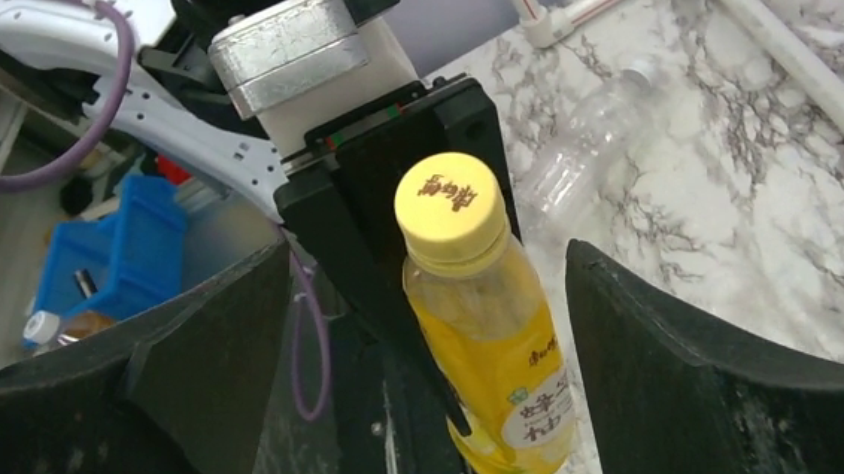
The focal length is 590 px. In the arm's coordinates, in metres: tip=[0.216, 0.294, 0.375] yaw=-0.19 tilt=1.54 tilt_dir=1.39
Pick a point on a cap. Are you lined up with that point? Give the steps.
Cap: pixel (448, 210)
Where the gripper would land if lowered straight down: (501, 323)
Gap right in the picture ~ 0.004 m
Gap up in the picture ~ 0.014 m
Picture right, in the arm's axes = (cos(yaw), sin(yaw)) = (cos(-0.19), sin(-0.19)) = (0.982, -0.189)
Picture up, in the arm's axes = (-sin(yaw), cos(yaw)) = (0.189, 0.982)
Move = gap right * picture right + gap up * picture up = 0.004 * (0.982, -0.189) + 0.014 * (0.189, 0.982) = (0.007, 0.013) m
Target = tip + move = (0.216, 0.294) + (0.007, 0.013) = (0.223, 0.307) m
Distance to move = sqrt(0.007**2 + 0.013**2) = 0.015 m
Lined up (within 0.02 m)? 0.015 < 0.02, so yes
